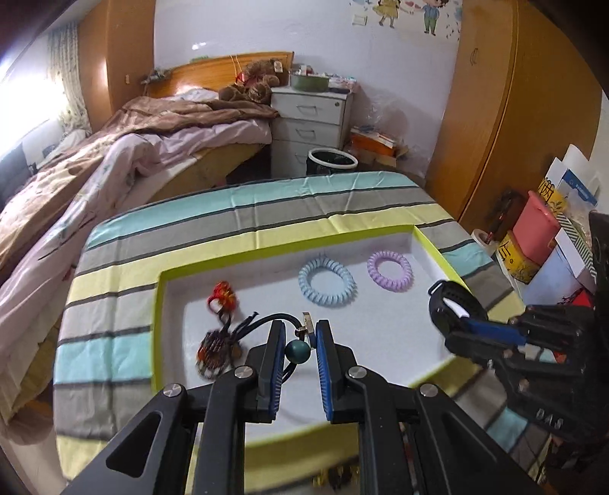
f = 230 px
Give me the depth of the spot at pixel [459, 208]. Roughly 0.81m.
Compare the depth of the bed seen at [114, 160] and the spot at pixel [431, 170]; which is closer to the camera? The bed seen at [114, 160].
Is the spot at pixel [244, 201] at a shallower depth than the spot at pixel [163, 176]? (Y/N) Y.
